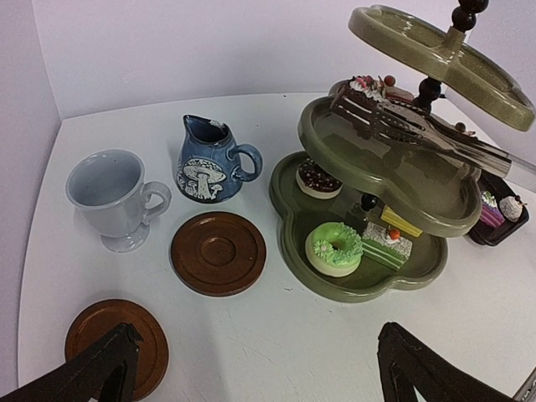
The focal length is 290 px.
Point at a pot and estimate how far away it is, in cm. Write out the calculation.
Pixel: (205, 163)
Edge pixels: (179, 156), (262, 167)
Size in pixels = √((262 − 179)² + (167 − 156)²) = 84 px
Real size ≈ 10.8 cm
Depth = focal length × real size / size in pixels = 290 × 10.8 / 84 = 37.3 cm
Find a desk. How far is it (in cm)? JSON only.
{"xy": [251, 352], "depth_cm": 25.3}
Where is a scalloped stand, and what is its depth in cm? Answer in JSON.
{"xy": [394, 188], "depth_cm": 22.6}
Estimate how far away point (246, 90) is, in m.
0.604
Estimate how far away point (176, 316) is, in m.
0.268
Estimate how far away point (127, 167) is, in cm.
29.2
